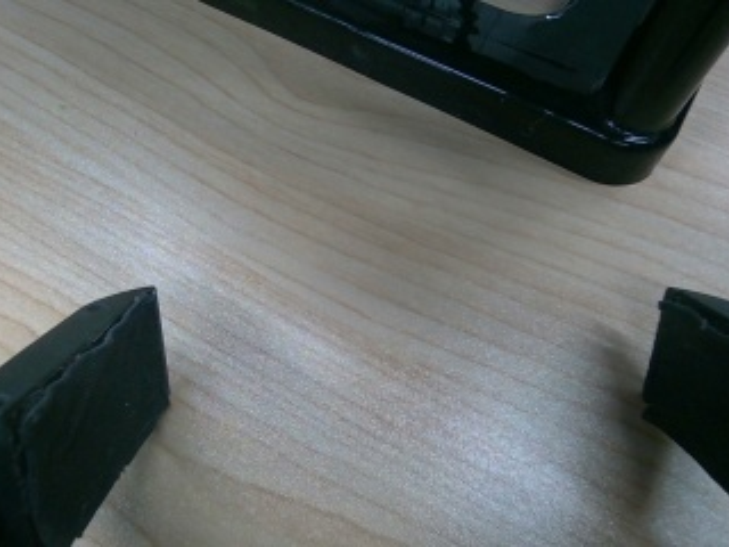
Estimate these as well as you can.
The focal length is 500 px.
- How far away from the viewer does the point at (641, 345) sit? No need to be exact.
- 10 cm, roughly.
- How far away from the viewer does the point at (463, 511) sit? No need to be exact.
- 9 cm, roughly.
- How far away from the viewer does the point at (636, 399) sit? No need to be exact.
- 10 cm, roughly.
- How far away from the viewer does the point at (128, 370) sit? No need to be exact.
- 7 cm, roughly.
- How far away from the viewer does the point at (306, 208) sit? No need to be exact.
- 12 cm, roughly.
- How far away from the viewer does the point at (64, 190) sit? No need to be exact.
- 12 cm, roughly.
